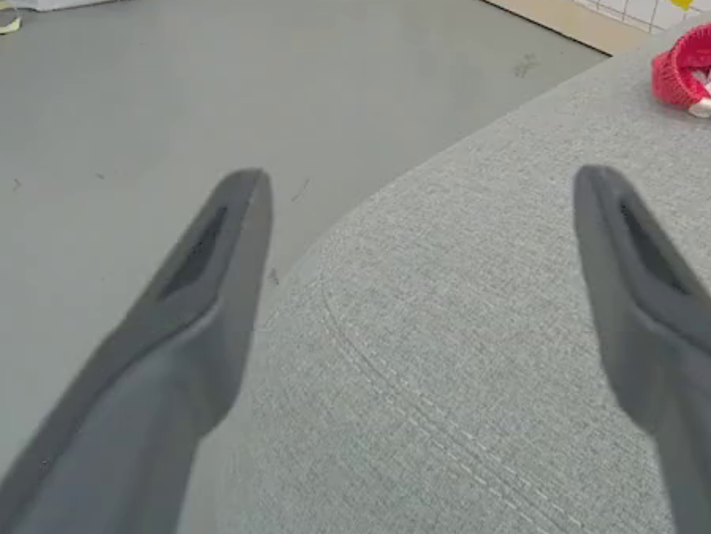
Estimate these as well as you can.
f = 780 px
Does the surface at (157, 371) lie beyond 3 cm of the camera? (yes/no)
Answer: Yes.
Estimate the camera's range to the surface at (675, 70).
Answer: 39.6 cm, roughly.
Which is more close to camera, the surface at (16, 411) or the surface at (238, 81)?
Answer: the surface at (16, 411)
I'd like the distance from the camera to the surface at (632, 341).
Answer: That's 8.8 cm.
